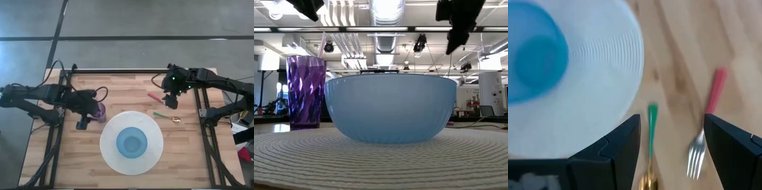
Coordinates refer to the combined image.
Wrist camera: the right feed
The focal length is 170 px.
| TCP correction for the green-handled spoon near (650, 146) | 2.9 centimetres left, then 13.7 centimetres down |
| horizontal and vertical gripper correction for the fork near (697, 150) | 5.3 centimetres right, then 13.8 centimetres down |
